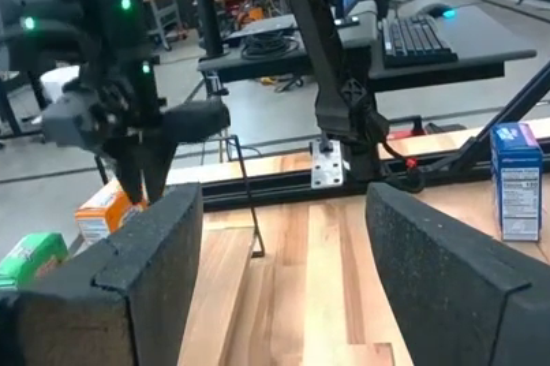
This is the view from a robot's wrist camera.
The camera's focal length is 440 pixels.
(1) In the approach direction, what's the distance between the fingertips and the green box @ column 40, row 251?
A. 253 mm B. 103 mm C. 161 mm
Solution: A. 253 mm
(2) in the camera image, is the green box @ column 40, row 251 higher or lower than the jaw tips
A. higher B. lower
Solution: B. lower
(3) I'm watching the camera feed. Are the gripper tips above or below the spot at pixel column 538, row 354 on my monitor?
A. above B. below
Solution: A. above
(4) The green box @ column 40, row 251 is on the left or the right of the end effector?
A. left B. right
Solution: A. left
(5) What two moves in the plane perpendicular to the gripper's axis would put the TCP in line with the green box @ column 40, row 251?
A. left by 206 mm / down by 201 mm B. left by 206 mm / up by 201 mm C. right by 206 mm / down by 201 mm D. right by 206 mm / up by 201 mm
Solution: A. left by 206 mm / down by 201 mm
